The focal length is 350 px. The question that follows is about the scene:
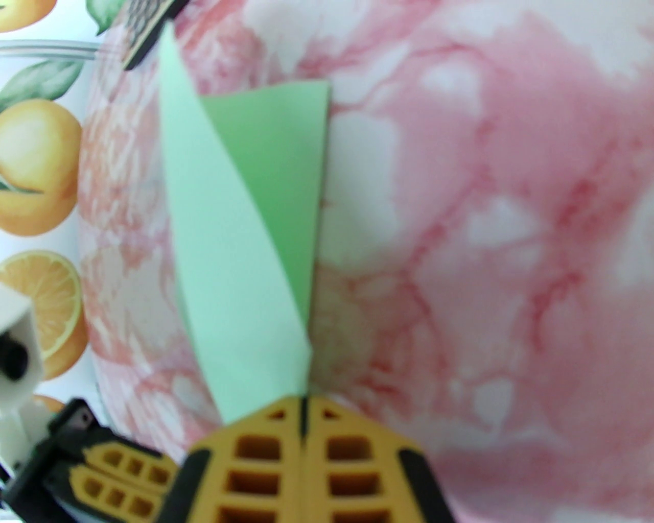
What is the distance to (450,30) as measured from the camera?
0.216 ft

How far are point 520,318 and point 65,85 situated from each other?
0.774 m

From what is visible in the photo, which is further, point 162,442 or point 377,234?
point 162,442

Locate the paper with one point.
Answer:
[230, 245]

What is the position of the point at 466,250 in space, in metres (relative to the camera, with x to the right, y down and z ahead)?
(0.035, 0.000, 0.071)

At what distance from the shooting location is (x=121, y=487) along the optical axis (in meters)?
0.094

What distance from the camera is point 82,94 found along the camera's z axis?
51.9 centimetres

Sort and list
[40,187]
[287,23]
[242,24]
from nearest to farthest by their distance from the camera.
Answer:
[287,23]
[242,24]
[40,187]

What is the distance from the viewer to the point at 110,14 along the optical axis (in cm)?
40.2

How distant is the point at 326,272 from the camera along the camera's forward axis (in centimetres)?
10.2

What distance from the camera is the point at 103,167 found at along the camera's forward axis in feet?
1.050

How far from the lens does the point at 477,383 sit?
0.228 ft

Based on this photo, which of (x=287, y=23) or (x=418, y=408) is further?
(x=287, y=23)

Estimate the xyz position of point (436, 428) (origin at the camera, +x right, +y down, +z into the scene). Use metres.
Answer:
(0.034, 0.048, 0.077)

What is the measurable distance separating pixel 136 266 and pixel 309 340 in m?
0.183

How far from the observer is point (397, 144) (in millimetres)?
81

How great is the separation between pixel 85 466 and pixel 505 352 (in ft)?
0.544

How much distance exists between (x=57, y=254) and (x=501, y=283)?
2.364 ft
